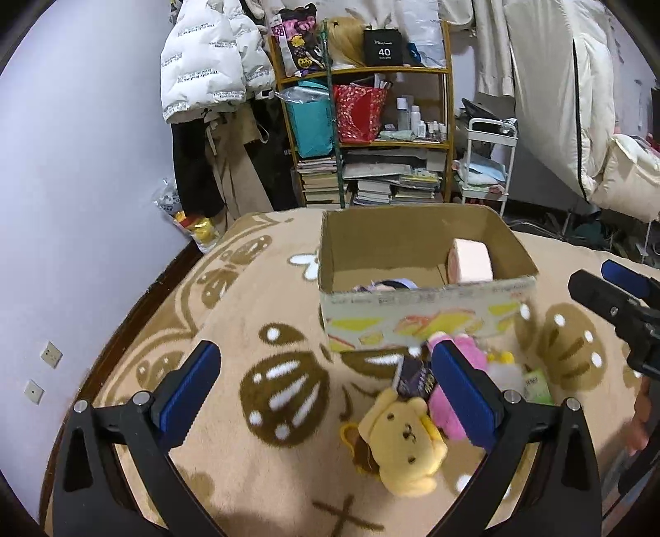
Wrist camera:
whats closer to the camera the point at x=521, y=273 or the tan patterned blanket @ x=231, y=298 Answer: Should be the point at x=521, y=273.
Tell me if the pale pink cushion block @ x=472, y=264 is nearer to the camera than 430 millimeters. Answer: Yes
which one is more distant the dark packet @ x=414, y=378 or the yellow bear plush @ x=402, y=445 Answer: It would be the dark packet.
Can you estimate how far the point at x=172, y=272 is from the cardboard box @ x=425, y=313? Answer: It comes to 1258 millimeters.
